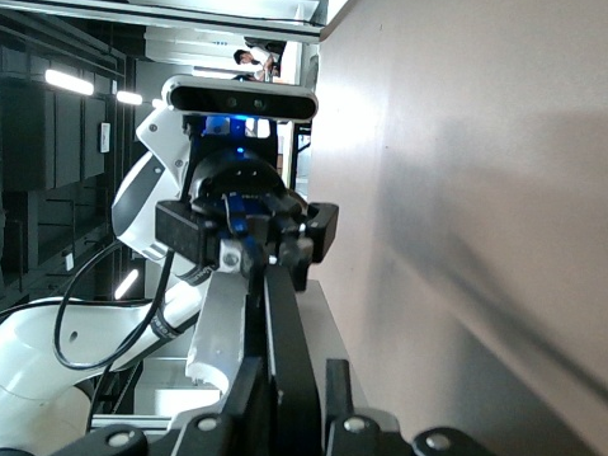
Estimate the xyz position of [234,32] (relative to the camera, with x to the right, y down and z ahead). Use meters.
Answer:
(-0.181, -0.509, 1.265)

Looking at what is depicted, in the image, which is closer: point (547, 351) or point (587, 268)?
point (587, 268)

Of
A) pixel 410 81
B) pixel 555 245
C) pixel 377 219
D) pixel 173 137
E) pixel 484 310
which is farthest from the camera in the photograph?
pixel 377 219

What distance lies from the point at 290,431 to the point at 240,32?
4.188 ft

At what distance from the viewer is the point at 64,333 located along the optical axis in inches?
20.29

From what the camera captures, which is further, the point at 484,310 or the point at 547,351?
the point at 484,310

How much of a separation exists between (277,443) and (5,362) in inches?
19.73

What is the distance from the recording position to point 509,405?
28.7 cm

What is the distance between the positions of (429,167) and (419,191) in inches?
1.28

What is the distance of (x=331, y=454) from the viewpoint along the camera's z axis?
10.9 cm

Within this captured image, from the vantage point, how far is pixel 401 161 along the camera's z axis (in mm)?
529

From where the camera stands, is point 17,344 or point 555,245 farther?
point 17,344

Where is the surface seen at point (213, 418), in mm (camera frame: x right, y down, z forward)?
(-22, 47, 124)

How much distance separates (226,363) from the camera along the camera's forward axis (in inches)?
8.12

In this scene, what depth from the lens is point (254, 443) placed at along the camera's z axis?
5.13 inches

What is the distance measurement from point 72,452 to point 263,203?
0.187 m

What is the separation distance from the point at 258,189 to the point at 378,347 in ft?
1.149

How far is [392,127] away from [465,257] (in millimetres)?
254

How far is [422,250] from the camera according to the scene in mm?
452

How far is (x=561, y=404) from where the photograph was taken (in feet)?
0.782

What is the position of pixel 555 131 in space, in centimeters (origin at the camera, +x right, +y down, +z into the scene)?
(13.4, -5.1, 25.2)

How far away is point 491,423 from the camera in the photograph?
307 mm

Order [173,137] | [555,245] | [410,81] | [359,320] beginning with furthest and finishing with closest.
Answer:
[359,320] → [410,81] → [173,137] → [555,245]
